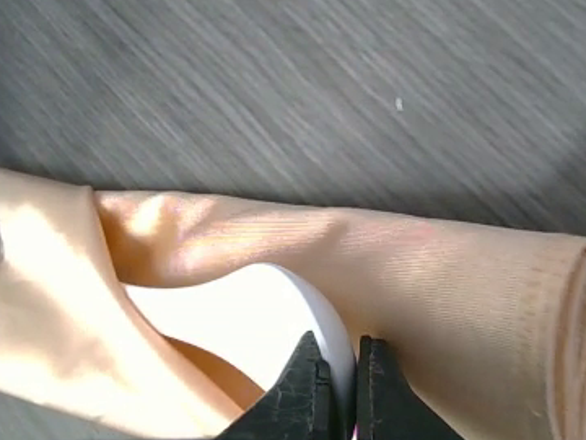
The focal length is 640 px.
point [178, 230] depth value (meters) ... 0.198
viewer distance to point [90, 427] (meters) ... 0.257
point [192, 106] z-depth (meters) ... 0.201
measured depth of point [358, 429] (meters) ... 0.085
